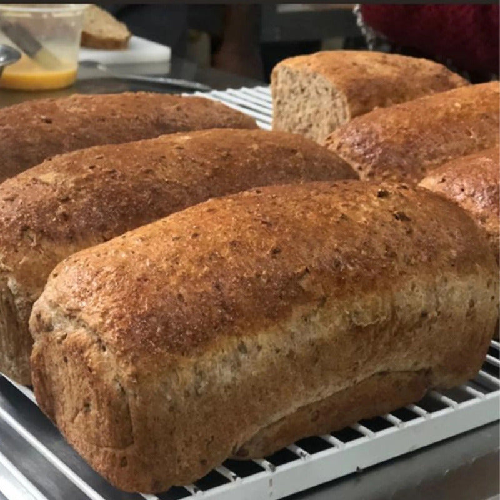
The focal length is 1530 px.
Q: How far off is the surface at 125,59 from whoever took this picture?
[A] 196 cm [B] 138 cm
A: A
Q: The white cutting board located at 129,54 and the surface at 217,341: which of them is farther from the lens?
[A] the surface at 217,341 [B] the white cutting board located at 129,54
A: B
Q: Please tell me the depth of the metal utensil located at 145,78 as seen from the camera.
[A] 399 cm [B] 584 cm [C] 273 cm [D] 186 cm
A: D
